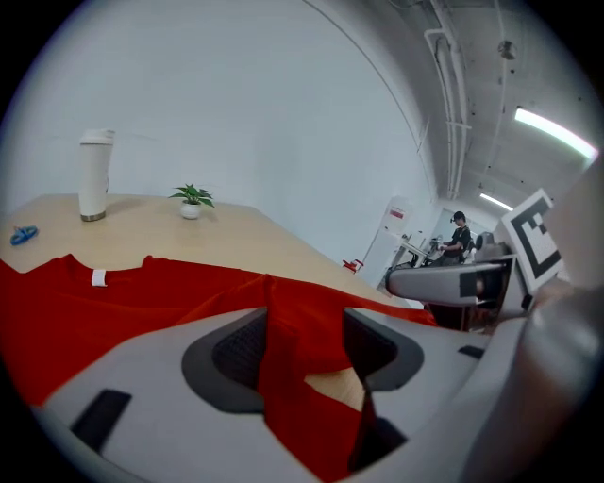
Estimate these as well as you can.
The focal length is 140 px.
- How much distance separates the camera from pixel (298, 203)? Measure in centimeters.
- 87.0 centimeters
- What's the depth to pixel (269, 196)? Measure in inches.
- 29.3 inches
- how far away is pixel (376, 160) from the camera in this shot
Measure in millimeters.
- 1110 millimeters
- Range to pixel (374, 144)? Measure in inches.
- 39.7 inches
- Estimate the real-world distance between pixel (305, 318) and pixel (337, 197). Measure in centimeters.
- 99.6 centimeters
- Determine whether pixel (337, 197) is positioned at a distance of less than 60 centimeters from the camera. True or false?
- false
